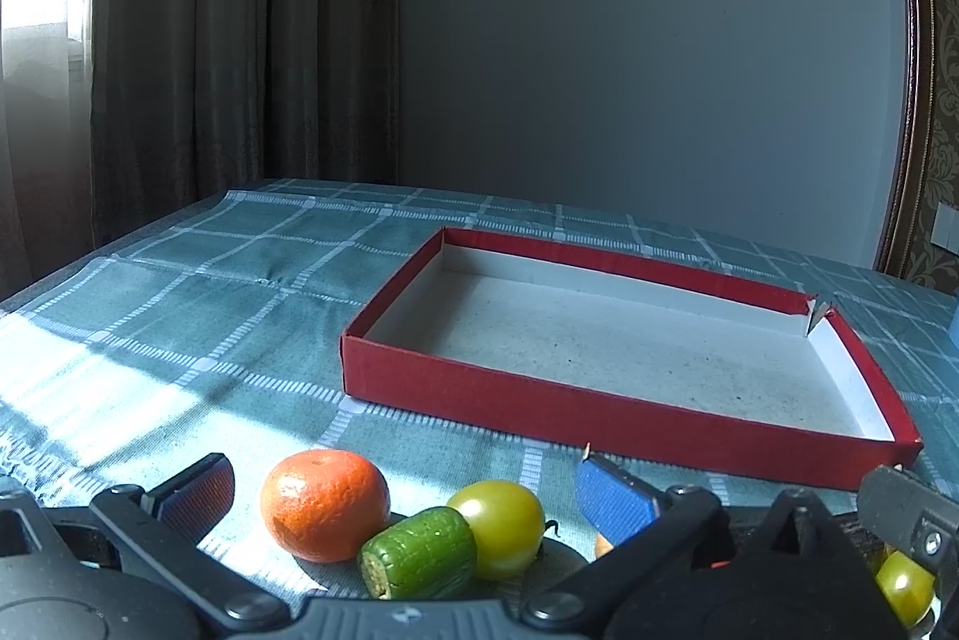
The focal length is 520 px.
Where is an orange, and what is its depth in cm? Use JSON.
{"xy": [323, 500], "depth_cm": 15.4}
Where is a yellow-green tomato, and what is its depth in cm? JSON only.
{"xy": [506, 519], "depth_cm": 15.5}
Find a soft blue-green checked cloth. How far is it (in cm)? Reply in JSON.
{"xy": [188, 340], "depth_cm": 29.2}
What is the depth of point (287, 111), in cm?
93.6
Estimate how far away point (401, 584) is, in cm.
13.4
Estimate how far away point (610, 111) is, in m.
1.03
